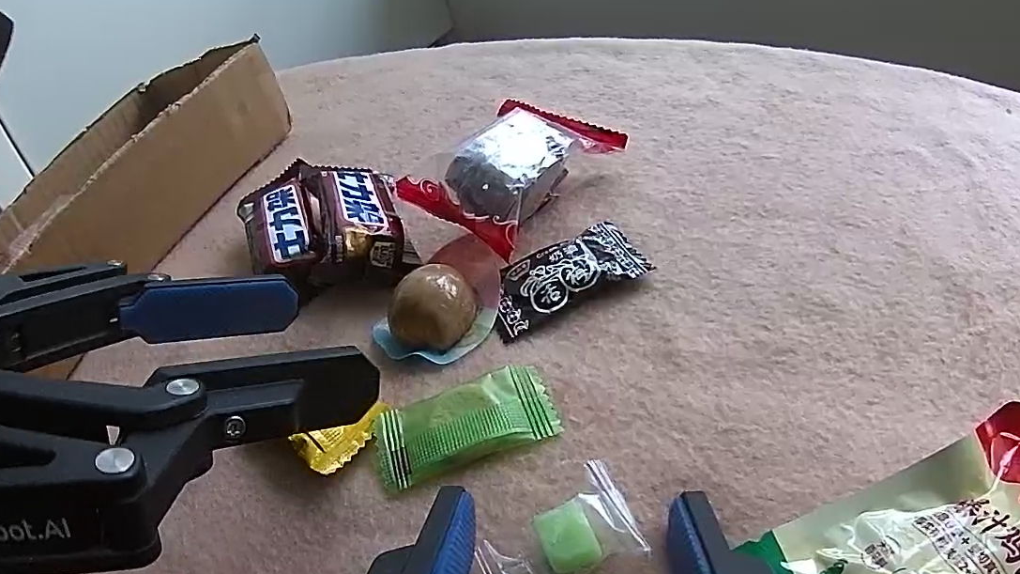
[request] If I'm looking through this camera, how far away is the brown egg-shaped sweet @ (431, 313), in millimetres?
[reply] 163 mm
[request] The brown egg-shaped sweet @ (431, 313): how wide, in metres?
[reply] 0.026 m
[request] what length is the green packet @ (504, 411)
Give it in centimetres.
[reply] 4.8 cm
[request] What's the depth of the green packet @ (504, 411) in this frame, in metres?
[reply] 0.146 m
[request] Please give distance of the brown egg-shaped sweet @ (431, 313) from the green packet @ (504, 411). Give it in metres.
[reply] 0.039 m
